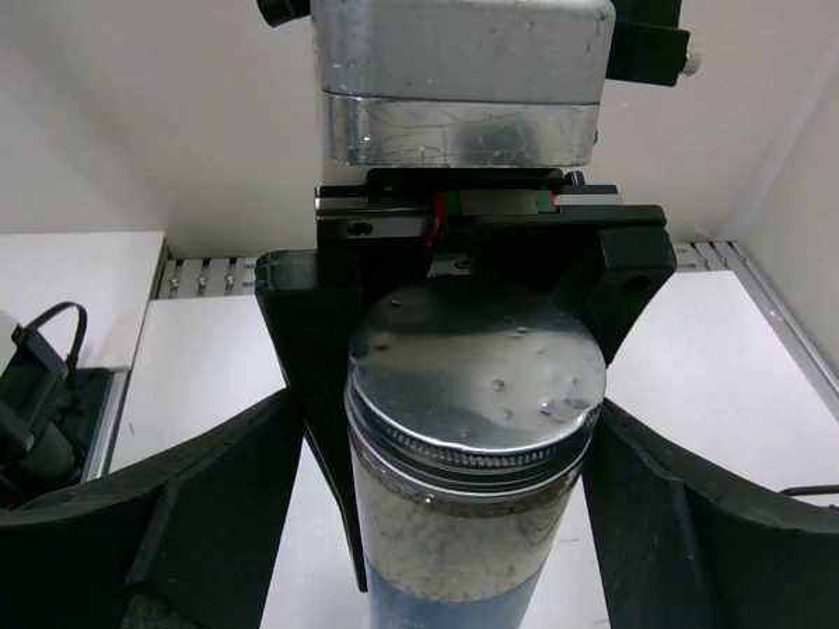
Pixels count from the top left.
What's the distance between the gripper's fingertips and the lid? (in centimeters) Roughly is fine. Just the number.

4

